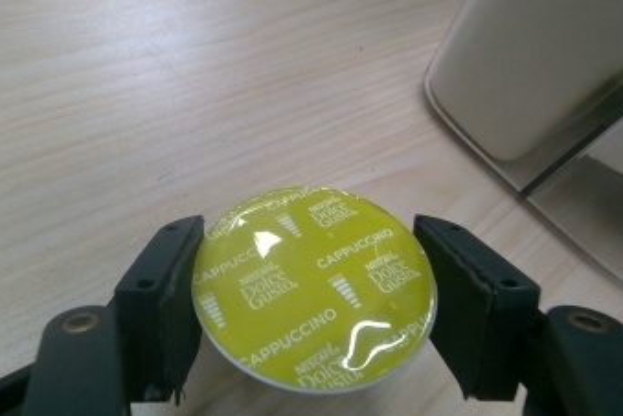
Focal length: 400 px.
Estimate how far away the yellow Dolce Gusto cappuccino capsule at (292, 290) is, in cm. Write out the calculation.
Actual size ≈ 4.6 cm
Edge pixels: (193, 290), (434, 290)
Apparent size = 434 − 193 = 241 px
Distance from the camera = focal length × actual size ÷ apparent size = 400 × 4.6 ÷ 241 = 7.6 cm
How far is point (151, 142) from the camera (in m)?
0.15
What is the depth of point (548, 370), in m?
0.06
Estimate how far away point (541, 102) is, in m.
0.15
